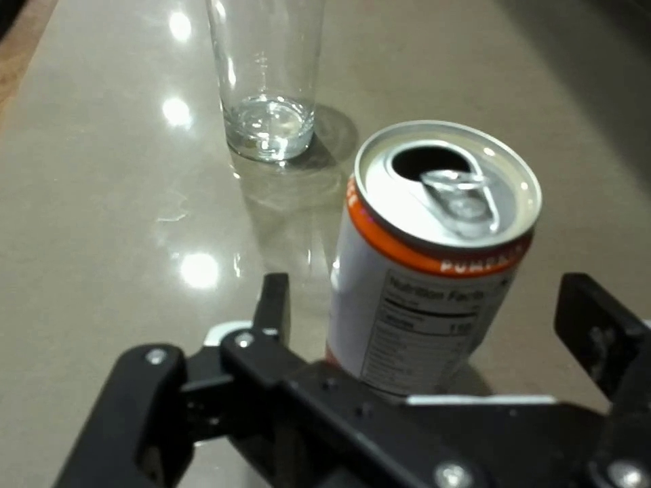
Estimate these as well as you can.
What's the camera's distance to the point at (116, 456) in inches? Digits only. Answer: 3.1
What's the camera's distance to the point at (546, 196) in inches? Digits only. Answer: 13.4
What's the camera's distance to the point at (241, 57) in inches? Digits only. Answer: 11.3
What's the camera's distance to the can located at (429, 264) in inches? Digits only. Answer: 5.4
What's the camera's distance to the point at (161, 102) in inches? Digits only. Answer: 15.0
